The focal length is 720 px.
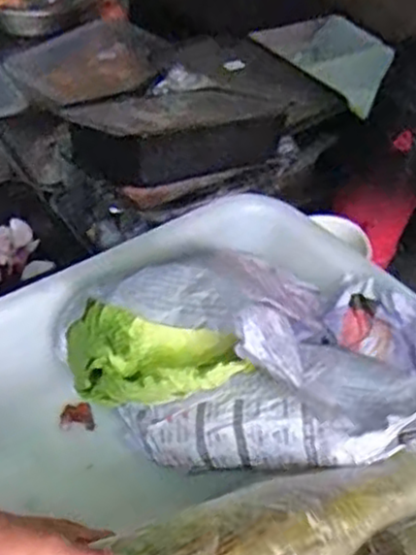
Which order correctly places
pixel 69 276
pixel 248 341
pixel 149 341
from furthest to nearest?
pixel 69 276 → pixel 149 341 → pixel 248 341

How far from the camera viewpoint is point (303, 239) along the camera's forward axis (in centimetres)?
67.4

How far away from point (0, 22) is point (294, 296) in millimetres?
575

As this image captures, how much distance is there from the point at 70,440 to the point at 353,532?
0.820 ft

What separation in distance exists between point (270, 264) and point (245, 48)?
339mm

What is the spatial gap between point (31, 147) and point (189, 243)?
9.58 inches

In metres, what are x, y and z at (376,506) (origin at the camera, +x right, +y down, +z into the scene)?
(0.111, 0.151, 0.475)

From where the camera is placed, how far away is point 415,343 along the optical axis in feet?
1.898

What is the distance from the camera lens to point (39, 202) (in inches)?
27.63

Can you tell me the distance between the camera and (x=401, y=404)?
1.519 ft

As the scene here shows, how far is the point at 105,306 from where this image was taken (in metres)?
0.506

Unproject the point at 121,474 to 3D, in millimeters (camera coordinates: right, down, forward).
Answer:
(-71, 166, 587)

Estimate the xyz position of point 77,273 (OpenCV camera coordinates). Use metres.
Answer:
(-0.104, -0.003, 0.573)

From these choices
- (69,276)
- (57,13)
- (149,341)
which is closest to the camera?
(149,341)

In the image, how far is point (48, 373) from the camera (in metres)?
0.580

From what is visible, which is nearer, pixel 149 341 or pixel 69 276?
pixel 149 341

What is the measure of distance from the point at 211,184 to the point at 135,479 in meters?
0.265

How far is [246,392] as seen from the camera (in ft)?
1.773

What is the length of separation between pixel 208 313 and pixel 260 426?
10.3cm

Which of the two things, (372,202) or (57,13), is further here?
(57,13)

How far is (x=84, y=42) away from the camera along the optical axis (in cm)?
93.4

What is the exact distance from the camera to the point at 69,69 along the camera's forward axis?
0.907 m

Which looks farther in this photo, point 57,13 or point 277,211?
point 57,13
